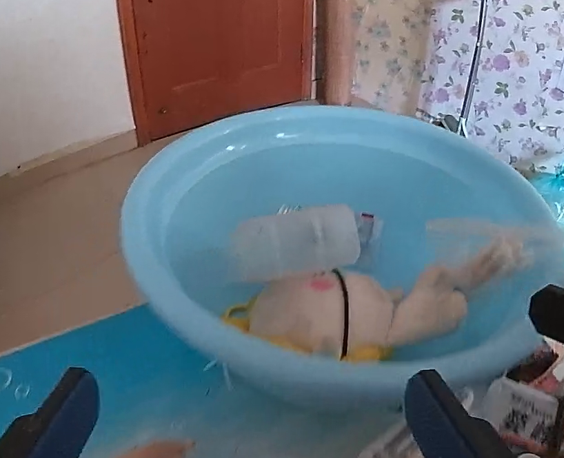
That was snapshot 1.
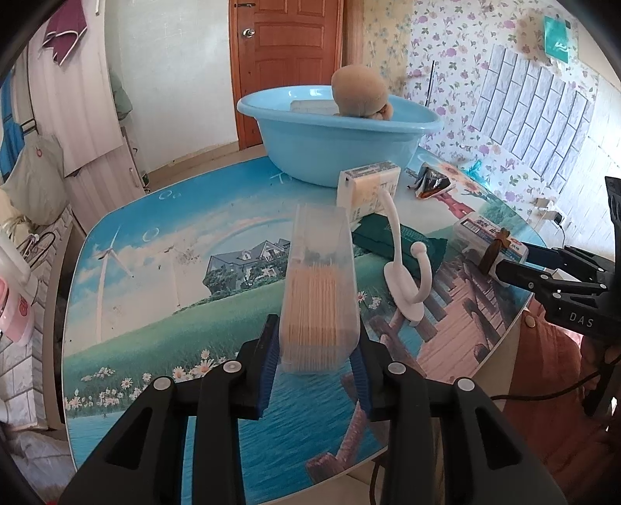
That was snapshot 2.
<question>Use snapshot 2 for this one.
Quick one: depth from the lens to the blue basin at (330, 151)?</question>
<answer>approximately 0.198 m</answer>
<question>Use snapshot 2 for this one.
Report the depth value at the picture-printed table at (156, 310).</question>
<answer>approximately 0.151 m</answer>
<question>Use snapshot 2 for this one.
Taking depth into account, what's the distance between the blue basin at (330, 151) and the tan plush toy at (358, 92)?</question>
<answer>approximately 0.068 m</answer>
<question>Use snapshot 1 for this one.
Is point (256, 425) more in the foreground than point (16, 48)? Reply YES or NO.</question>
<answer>YES</answer>
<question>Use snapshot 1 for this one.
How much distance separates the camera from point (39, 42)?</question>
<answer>approximately 1.141 m</answer>
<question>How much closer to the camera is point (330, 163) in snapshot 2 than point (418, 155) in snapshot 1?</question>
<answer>0.095 m</answer>
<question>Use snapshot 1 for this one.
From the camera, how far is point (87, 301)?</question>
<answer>approximately 0.975 m</answer>
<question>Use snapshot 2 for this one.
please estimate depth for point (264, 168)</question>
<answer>approximately 0.290 m</answer>
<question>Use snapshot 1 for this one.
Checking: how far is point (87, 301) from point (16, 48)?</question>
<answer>approximately 0.880 m</answer>
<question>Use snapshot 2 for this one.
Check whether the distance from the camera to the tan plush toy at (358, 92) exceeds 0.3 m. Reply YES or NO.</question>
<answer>NO</answer>
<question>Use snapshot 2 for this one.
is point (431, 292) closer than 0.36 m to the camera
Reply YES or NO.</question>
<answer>YES</answer>
